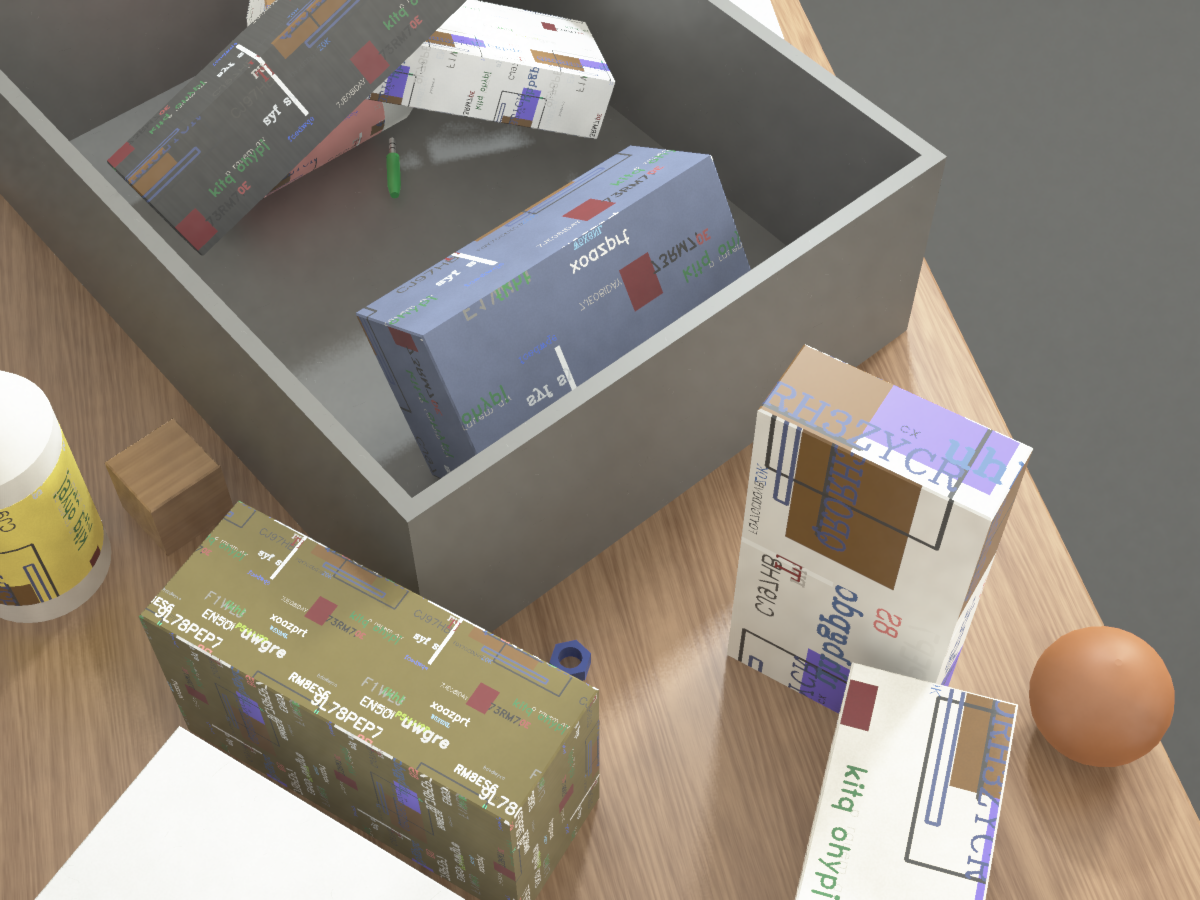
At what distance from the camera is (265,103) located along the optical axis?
747 mm

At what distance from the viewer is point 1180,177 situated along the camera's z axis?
2.08 m

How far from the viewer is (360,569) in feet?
2.12

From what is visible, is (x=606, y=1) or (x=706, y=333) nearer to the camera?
(x=706, y=333)

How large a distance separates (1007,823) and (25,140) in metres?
0.54

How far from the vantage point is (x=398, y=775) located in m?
0.61

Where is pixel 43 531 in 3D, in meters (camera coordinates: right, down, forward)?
(-0.233, 0.034, 0.698)

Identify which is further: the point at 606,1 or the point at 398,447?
the point at 606,1

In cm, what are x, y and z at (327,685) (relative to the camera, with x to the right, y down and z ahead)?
(-10.1, 8.7, 61.5)

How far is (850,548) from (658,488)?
0.16m

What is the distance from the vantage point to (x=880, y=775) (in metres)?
0.62

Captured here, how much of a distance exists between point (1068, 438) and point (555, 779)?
4.415 ft

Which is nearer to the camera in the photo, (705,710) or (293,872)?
(293,872)

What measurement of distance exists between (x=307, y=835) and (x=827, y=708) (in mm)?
240

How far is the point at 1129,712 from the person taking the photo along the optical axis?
25.96 inches

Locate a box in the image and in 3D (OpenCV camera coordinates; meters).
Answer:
(864, 530), at (0.096, 0.029, 0.606)

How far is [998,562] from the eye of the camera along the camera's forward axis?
2.495 feet

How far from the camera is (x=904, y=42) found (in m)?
2.23
